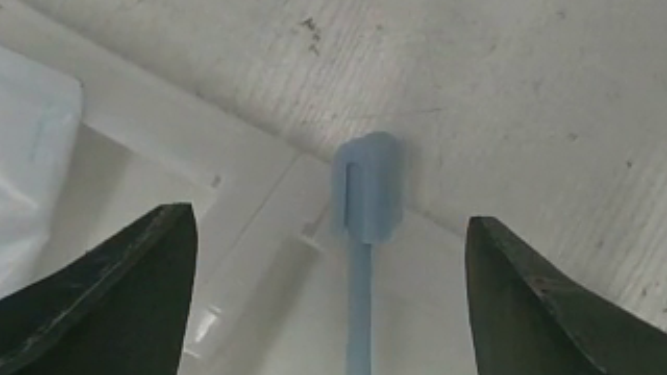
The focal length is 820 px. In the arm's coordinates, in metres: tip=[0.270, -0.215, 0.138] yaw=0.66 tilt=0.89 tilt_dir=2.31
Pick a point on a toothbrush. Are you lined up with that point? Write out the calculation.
Toothbrush: at (365, 169)
Spot straight below the gripper: (364, 202)
Error right in the image ≈ 0.000 m
Error up in the image ≈ 0.009 m
Image right, in the arm's axes = (cos(yaw), sin(yaw)) = (cos(0.66), sin(0.66)) = (0.790, 0.613)
Image up, in the arm's axes = (-sin(yaw), cos(yaw)) = (-0.613, 0.790)
Move = error right × image right + error up × image up = 0.000 × (0.790, 0.613) + 0.009 × (-0.613, 0.790) = (-0.006, 0.007) m
New position = tip + move = (0.270, -0.215) + (-0.006, 0.007) = (0.264, -0.208) m
Length of the move = √((-0.006)² + 0.007²) = 0.009 m
Lined up (within 0.02 m)? 0.009 < 0.02, so yes
